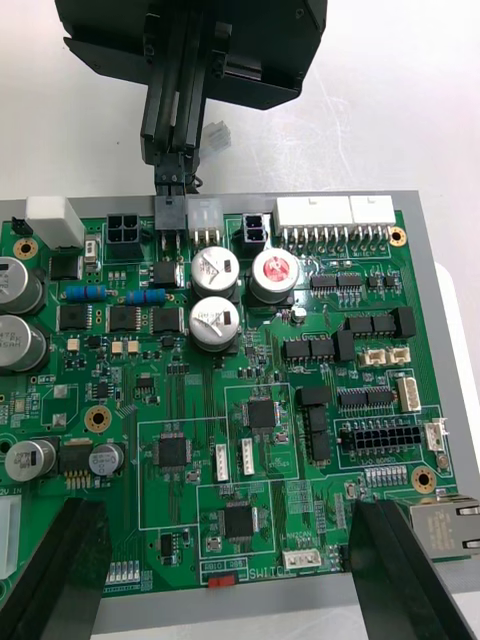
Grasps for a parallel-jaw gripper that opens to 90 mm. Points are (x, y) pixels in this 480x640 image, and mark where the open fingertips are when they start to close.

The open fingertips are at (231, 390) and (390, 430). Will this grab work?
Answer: No

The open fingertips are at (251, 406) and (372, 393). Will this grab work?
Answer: Yes

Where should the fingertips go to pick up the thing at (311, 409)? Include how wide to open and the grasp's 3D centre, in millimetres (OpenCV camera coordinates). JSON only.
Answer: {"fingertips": [[268, 408], [356, 392]], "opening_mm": 35, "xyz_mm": [30, 30, 147]}

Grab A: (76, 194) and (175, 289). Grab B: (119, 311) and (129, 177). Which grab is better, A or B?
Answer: B

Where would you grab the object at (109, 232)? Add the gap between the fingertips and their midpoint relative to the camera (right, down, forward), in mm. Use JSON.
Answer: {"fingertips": [[124, 202], [126, 281]], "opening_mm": 35, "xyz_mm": [-44, -32, 157]}

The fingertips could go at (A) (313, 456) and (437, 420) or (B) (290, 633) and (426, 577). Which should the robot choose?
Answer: A

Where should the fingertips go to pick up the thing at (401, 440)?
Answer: [[323, 452], [427, 423]]

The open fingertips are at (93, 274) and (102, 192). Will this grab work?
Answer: No

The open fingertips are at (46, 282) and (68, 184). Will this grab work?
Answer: Yes

